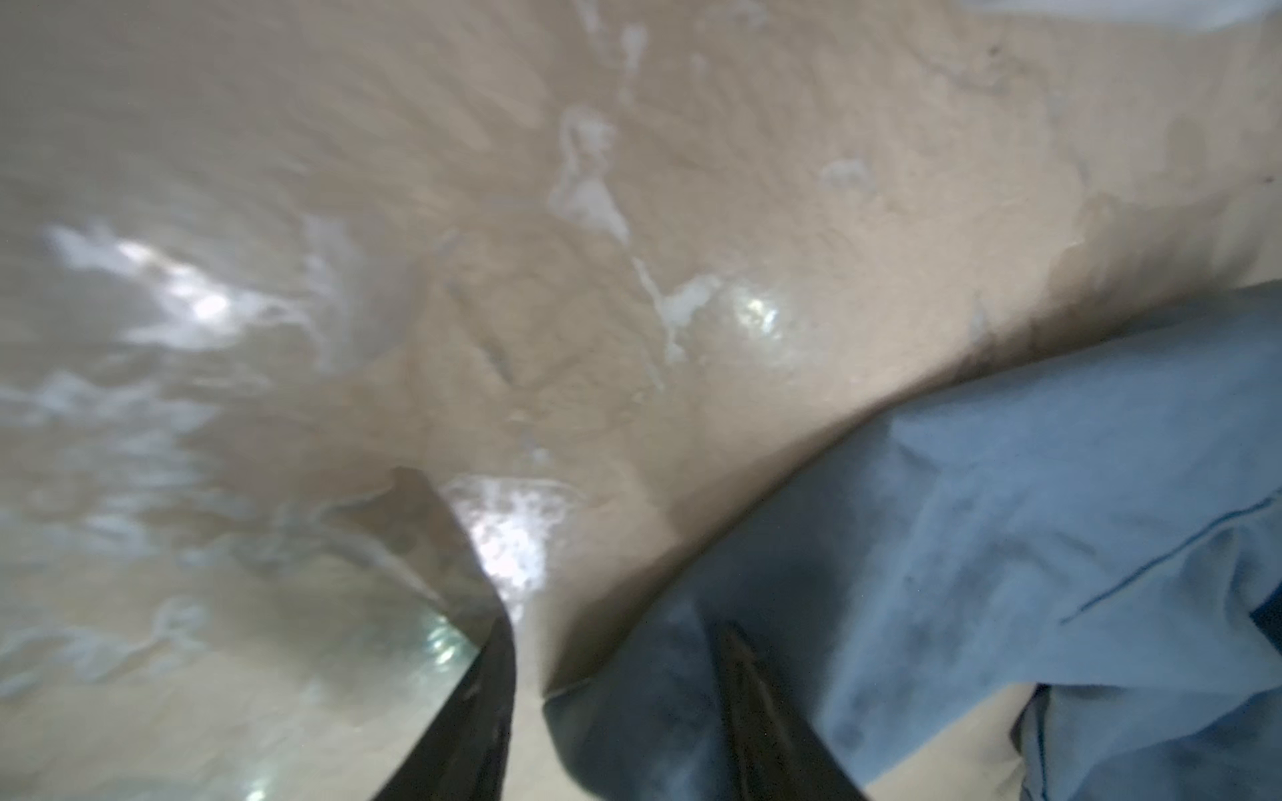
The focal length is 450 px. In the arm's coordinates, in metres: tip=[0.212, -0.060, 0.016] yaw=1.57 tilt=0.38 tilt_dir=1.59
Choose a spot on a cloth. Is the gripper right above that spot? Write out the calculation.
Cloth: pixel (1039, 529)
Where the gripper would land: (597, 610)
Error right in the image ≈ 0.132 m
Error up in the image ≈ -0.007 m, ignoring height (the point only appears above the landing spot because of the viewpoint)
Image right, in the arm's axes = (cos(yaw), sin(yaw)) = (cos(1.57), sin(1.57)) = (0.001, 1.000)
Image up, in the arm's axes = (-sin(yaw), cos(yaw)) = (-1.000, 0.001)
Move = error right × image right + error up × image up = 0.132 × (0.001, 1.000) + (-0.007) × (-1.000, 0.001) = (0.007, 0.132) m
Target = tip + move = (0.212, -0.060) + (0.007, 0.132) = (0.219, 0.072) m
Length of the move = √(0.007² + 0.132²) = 0.132 m
Lined up (within 0.02 m)? 0.132 ≥ 0.02, so no
